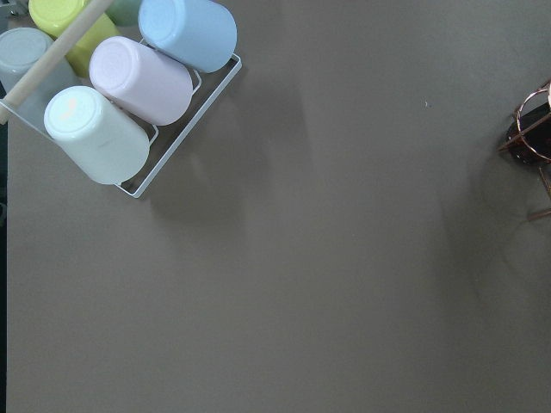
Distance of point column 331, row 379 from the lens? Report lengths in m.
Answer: 0.444 m.
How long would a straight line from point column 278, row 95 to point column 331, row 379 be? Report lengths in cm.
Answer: 35.2 cm.
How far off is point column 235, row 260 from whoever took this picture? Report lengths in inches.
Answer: 18.8 in.
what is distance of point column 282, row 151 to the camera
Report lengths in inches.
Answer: 19.9 in.
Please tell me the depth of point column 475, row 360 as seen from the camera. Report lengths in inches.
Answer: 17.4 in.
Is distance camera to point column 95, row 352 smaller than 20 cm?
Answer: No.
